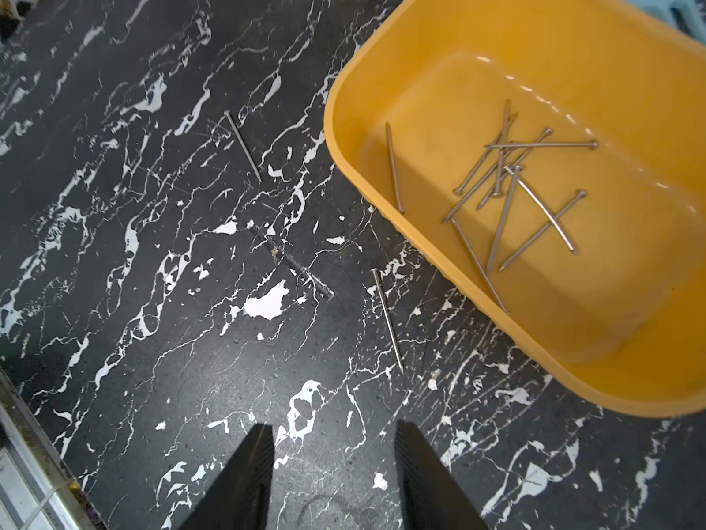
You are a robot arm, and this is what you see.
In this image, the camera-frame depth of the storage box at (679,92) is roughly 6.5 inches.
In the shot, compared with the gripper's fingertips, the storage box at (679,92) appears higher.
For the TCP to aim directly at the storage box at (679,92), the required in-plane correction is 7.5 inches to the right and 3.8 inches up.
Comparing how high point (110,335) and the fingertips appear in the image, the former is higher.
